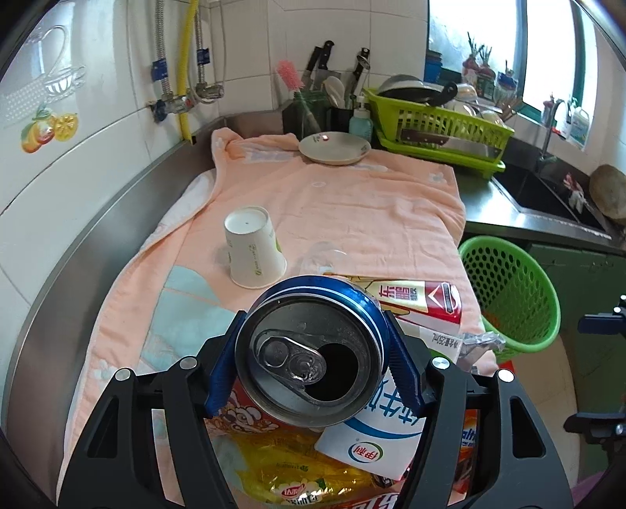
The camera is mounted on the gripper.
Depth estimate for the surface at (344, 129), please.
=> 65.9 cm
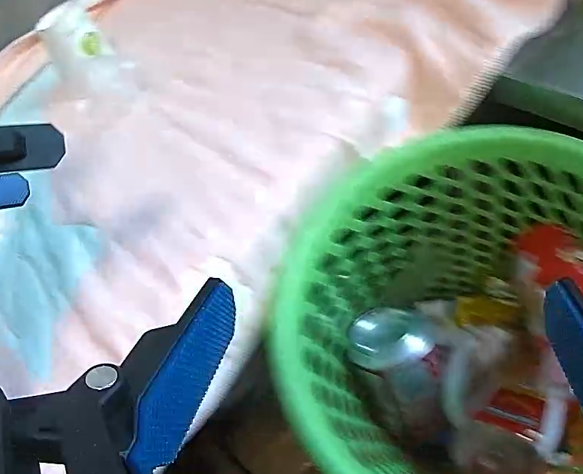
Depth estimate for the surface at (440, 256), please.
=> 39.5 cm
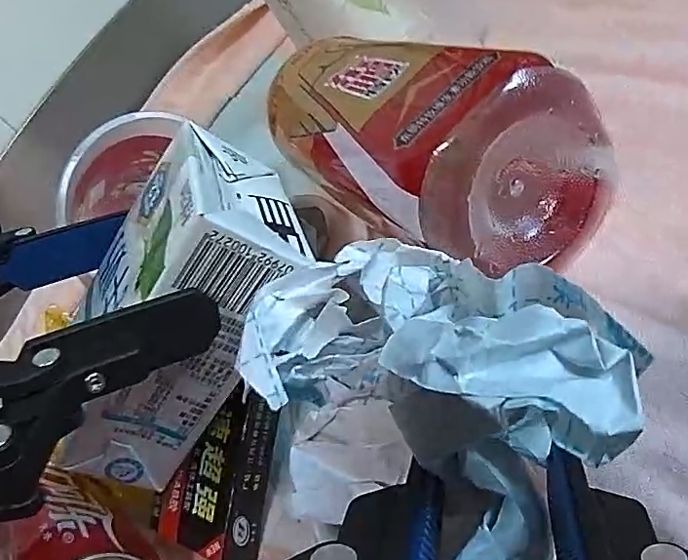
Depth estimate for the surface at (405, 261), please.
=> 11.2 cm
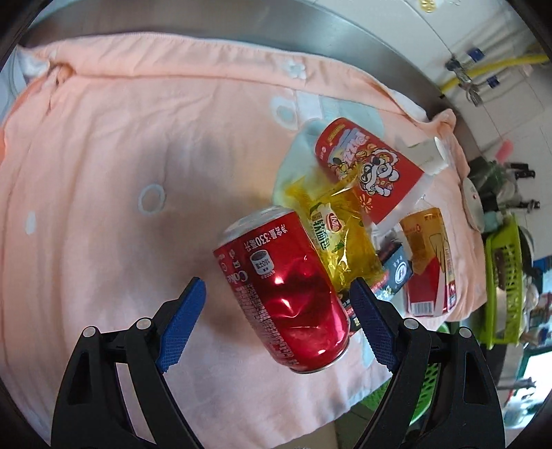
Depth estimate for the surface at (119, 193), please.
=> 14.1 cm
